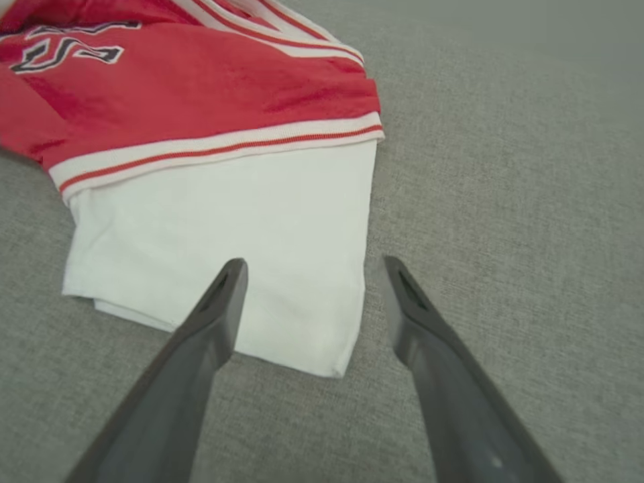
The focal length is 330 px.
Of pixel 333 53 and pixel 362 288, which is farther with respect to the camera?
pixel 333 53

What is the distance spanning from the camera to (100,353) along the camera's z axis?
0.124 meters

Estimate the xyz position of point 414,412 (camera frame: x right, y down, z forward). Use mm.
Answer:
(35, 66, 129)

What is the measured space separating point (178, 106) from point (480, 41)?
24.6 cm

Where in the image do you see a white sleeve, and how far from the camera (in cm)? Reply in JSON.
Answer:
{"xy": [220, 247], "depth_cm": 14.3}

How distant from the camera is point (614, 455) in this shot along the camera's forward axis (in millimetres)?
130

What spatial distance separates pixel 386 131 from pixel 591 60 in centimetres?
23.0

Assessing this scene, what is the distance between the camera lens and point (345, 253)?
0.150m

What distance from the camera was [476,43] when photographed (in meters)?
0.267

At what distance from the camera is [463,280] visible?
0.155 metres

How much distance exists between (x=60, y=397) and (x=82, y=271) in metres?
0.048

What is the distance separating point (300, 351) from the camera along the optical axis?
0.429 feet

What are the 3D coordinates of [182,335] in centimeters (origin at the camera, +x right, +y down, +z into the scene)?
(-3.3, 2.2, 7.7)

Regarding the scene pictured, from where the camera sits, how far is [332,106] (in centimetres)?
17.9

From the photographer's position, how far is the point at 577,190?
0.627 ft

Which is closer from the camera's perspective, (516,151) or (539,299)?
(539,299)

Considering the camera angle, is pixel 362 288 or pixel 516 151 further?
pixel 516 151

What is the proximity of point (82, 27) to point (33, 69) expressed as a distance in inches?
1.74
